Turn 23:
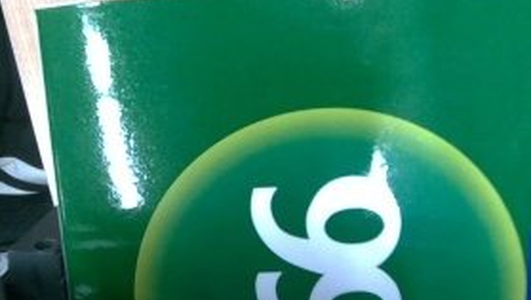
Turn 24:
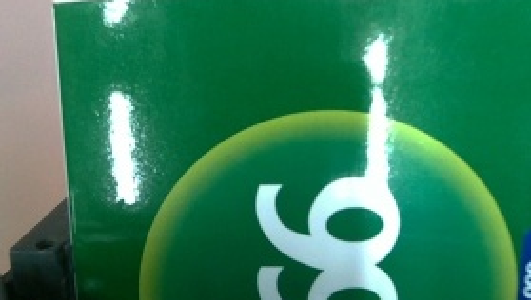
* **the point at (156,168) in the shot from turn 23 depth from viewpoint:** 2.4 inches
